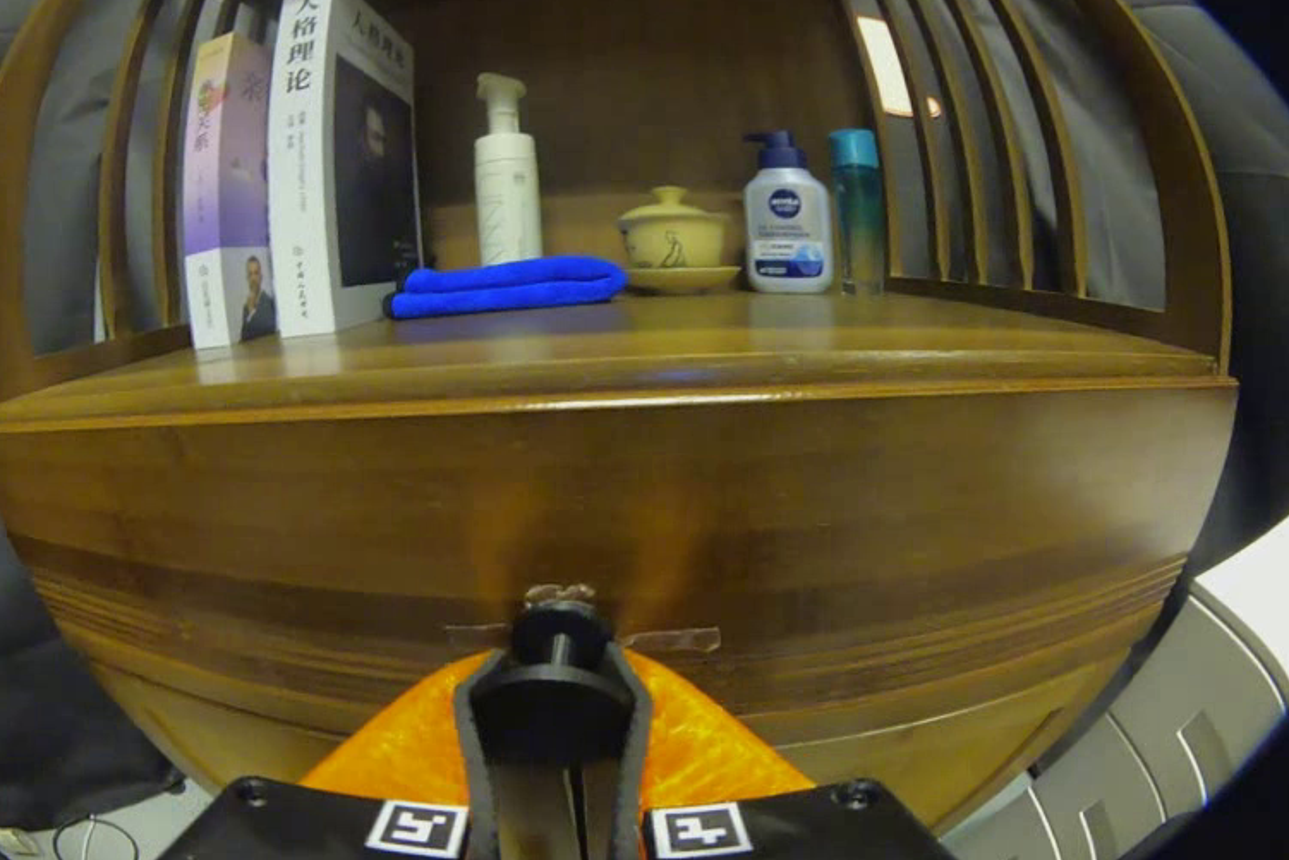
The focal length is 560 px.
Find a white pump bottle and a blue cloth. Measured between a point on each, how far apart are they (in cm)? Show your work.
White pump bottle: at (507, 175), depth ≈ 33.2 cm
Blue cloth: at (560, 278), depth ≈ 30.4 cm
Offset in the image plane ≈ 10.2 cm
Depth offset = 33.2 - 30.4 = 2.8 cm
Distance = sqrt(offset in the image plane^2 + depth offset^2) = sqrt(10.2^2 + 2.8^2) = 10.6 cm
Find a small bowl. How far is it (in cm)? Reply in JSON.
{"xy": [673, 236], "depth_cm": 32.5}
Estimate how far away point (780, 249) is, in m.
0.343
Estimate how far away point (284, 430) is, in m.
0.132
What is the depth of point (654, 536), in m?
0.133
